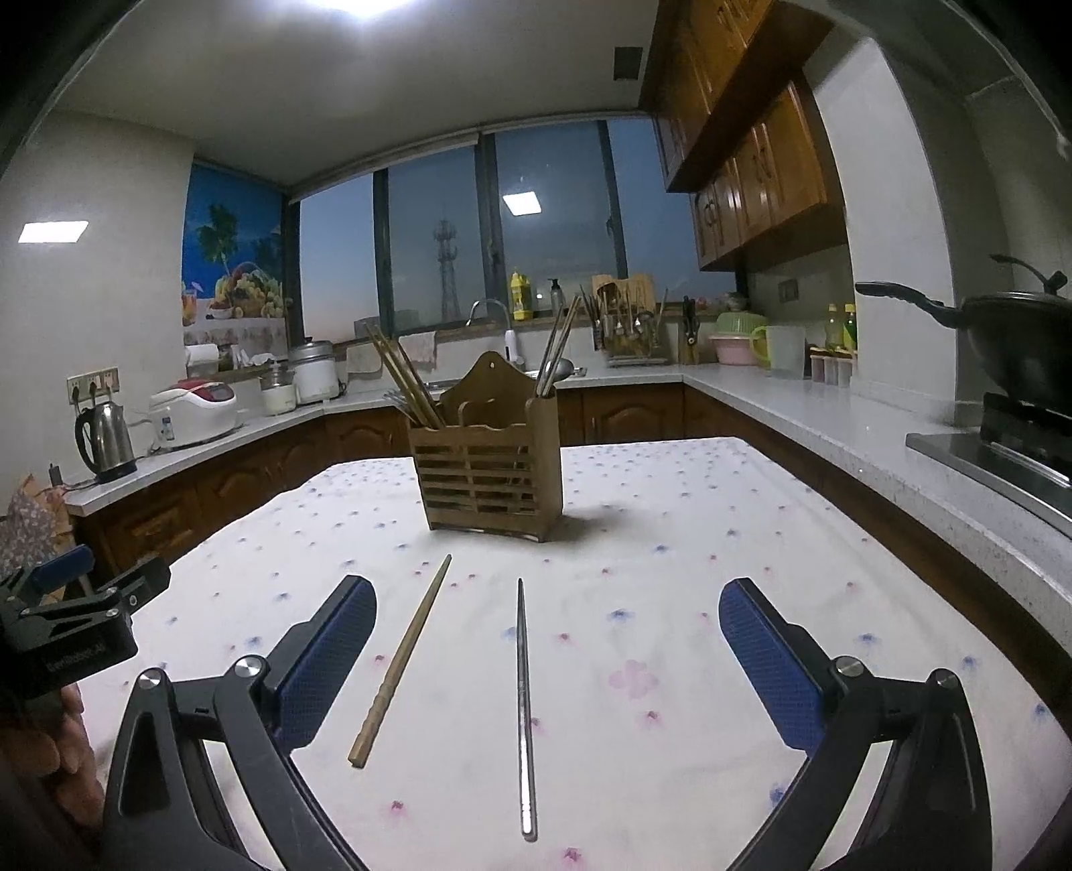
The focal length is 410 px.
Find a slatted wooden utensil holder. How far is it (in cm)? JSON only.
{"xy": [489, 479], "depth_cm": 40.3}
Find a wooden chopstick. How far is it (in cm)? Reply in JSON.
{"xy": [362, 745], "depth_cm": 16.7}
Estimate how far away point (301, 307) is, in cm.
214.1
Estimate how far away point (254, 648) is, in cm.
23.7
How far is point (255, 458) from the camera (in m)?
1.146
